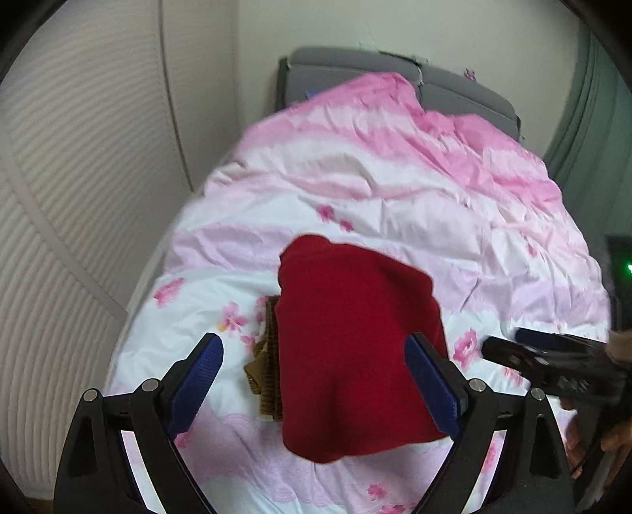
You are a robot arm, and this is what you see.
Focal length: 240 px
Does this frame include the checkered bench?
no

Point to a grey headboard.
375,66

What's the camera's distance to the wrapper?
I can't find the wrapper in this picture.

Locate a folded red garment and estimate the distance from the camera (meters).
356,348, 0.189 m

Is the spot at 166,352 nearer to the point the photo was taken from than the spot at 384,289?
no

